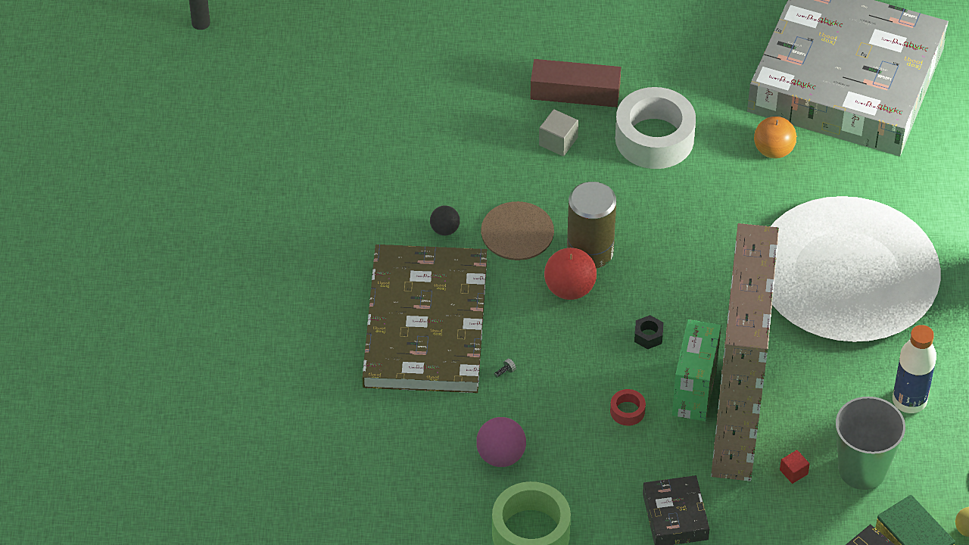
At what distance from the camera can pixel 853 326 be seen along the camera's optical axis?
13.579 feet

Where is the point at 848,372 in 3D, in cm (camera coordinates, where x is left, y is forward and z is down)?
(-49.8, 410.6, 13.6)

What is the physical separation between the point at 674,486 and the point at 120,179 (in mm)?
949

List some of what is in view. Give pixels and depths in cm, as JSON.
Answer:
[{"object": "can", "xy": [592, 221], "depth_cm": 412.3}]

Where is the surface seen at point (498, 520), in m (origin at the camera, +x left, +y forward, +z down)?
(-0.018, 3.901, 0.323)

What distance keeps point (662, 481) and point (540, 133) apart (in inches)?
24.40

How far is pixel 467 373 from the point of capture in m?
4.072

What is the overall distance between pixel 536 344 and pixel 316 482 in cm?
37.4

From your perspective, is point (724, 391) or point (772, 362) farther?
point (772, 362)

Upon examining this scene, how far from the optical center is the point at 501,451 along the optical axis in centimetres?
396.2

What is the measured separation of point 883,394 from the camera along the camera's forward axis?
13.393ft

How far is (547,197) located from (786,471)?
0.573 m

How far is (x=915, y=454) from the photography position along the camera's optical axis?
402.2 cm

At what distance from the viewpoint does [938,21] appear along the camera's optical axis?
14.485ft

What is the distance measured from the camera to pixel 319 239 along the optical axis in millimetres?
4247

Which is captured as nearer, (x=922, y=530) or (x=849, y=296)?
(x=922, y=530)

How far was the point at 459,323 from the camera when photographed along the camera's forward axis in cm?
412.4
